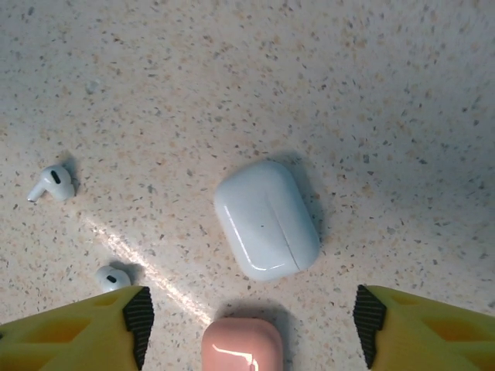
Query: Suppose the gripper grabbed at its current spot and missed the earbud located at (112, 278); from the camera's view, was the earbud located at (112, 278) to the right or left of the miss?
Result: left
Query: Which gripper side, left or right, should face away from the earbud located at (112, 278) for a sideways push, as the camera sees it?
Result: right
